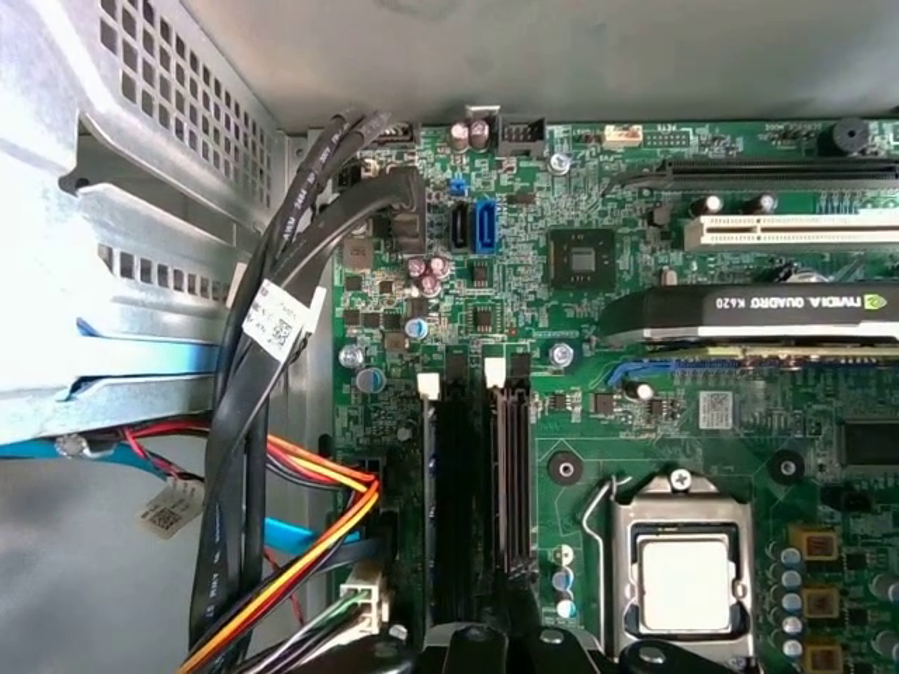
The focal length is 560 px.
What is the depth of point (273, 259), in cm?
13.2
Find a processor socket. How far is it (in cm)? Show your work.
Position in the image: (681, 562)
Edges: (612, 571), (751, 568)
Size in the image = sqrt((751 - 612)^2 + (571 - 568)^2) = 139 px
Real size ≈ 4.5 cm
Depth = focal length * real size / size in the image = 560 * 4.5 / 139 = 18.1 cm
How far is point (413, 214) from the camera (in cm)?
15.4
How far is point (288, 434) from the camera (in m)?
0.193
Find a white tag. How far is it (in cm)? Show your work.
Position in the image: (176, 506)
Edges: (160, 494), (192, 520)
Size in the image = sqrt((192 - 160)^2 + (520 - 494)^2) = 41 px
Real size ≈ 1.2 cm
Depth = focal length * real size / size in the image = 560 * 1.2 / 41 = 16.4 cm
